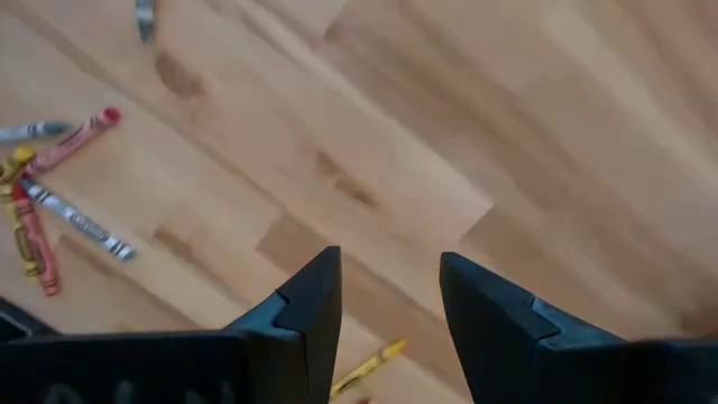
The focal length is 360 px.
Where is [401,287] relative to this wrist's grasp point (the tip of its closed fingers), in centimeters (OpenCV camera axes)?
(1.4, 4.2, 14.8)

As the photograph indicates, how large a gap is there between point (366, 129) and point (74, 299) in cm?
27.5

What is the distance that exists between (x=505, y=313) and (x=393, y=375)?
0.809 ft

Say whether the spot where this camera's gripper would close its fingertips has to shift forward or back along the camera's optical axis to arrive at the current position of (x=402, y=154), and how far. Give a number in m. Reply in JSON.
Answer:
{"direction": "forward", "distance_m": 0.115}

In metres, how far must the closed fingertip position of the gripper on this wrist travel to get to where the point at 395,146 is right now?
0.125

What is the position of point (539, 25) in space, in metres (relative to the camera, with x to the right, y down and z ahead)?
(0.092, -0.094, 0.192)

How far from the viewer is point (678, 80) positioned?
19.4cm

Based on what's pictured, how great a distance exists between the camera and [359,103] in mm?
216

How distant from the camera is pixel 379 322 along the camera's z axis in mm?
270

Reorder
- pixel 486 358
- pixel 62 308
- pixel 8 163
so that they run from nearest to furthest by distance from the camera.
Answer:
pixel 486 358 < pixel 8 163 < pixel 62 308

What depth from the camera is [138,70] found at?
22.1cm

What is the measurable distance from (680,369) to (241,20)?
231 millimetres

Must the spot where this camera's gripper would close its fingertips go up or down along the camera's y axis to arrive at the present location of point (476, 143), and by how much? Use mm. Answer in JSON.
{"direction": "up", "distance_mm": 54}

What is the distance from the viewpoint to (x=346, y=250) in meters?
0.251

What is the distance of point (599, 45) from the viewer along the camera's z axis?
0.192 metres

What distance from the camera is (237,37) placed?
0.209 m

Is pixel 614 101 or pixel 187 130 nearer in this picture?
pixel 614 101

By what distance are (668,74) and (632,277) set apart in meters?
0.127

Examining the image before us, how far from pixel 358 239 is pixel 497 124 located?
0.373 feet

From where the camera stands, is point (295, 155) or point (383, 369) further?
point (383, 369)

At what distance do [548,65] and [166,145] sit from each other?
23.6 centimetres

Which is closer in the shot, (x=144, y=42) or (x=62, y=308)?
(x=144, y=42)

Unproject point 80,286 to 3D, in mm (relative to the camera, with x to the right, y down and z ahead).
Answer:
(-227, 67, 286)

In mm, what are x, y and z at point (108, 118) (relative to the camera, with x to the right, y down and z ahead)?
(-167, -54, 233)

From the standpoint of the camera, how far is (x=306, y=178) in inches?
9.27

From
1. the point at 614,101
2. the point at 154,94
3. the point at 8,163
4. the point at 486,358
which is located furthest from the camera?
the point at 8,163

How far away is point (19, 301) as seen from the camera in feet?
0.977
